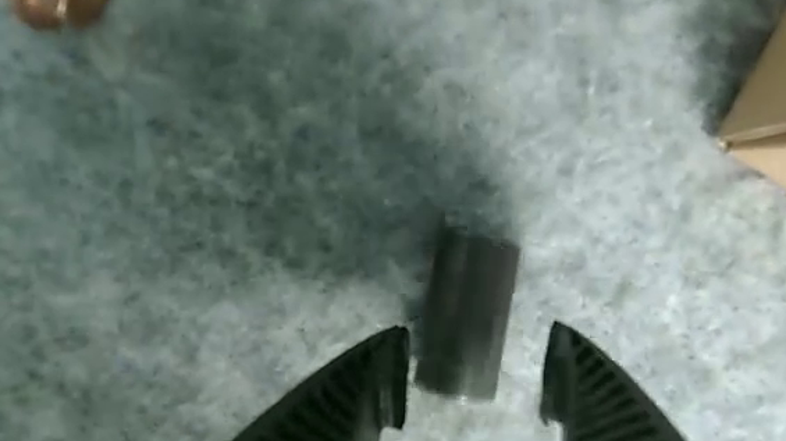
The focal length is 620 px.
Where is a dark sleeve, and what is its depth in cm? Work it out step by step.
Pixel: (468, 308)
Edges: (450, 395), (478, 236)
Size in the image = sqrt((478 - 450)^2 + (395 - 236)^2) = 161 px
True size ≈ 3.3 cm
Distance from the camera = focal length * true size / size in the image = 620 * 3.3 / 161 = 12.7 cm
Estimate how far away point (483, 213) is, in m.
0.143
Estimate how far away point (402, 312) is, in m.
0.142
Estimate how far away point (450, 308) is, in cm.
13.1
